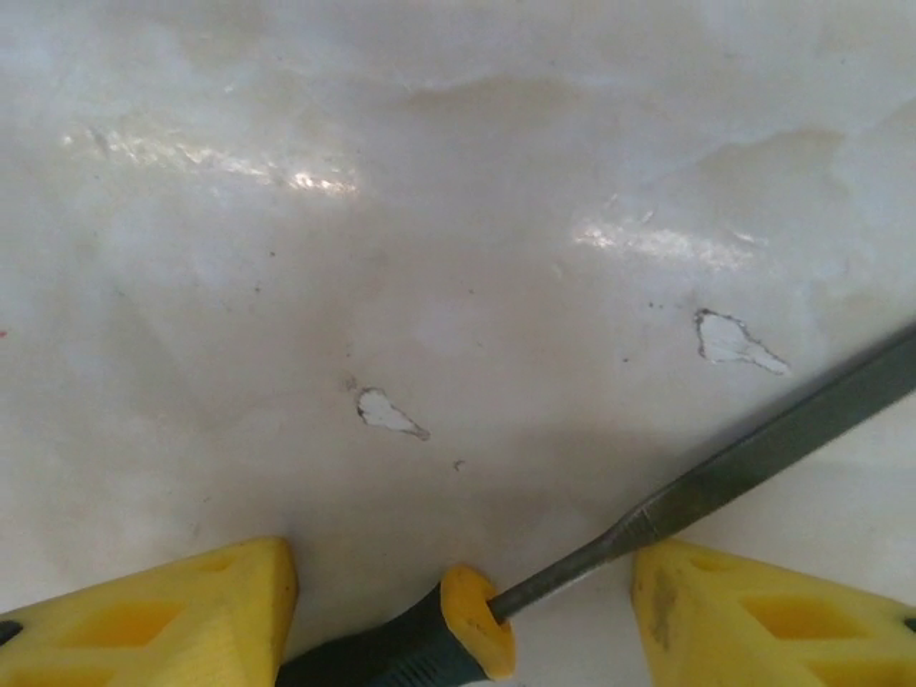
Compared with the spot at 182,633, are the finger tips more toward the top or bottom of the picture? The finger tips are nearer the top of the picture than the spot at 182,633.
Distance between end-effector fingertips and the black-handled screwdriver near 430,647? Something like 0.6 in.
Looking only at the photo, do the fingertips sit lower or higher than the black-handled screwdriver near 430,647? In the photo, the fingertips appear higher than the black-handled screwdriver near 430,647.
